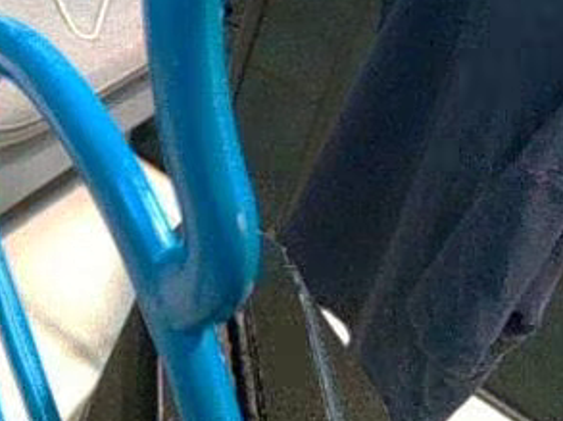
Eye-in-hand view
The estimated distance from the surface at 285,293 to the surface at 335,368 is 0.9 centimeters.
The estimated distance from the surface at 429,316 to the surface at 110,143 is 51.7 centimeters.
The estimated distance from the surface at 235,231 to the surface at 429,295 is 51.9 centimeters.
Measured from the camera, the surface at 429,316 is 56.2 centimeters away.
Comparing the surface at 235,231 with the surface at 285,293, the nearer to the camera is the surface at 235,231.
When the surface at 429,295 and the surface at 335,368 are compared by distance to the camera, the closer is the surface at 335,368.
